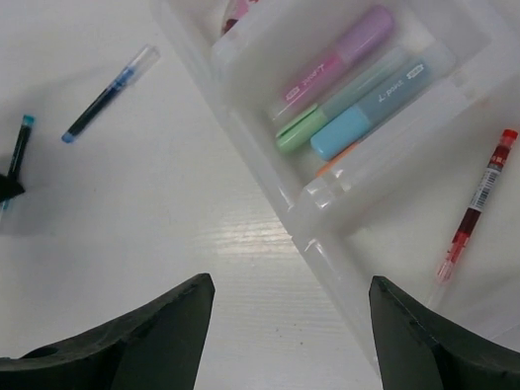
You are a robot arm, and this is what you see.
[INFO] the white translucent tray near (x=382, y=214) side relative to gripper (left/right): right
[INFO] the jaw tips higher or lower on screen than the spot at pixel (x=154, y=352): higher
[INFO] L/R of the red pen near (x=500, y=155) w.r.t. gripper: right
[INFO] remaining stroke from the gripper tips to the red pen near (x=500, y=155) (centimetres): 13.0
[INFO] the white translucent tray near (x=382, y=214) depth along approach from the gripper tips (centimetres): 12.1
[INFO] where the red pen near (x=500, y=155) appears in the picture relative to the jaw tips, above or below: above
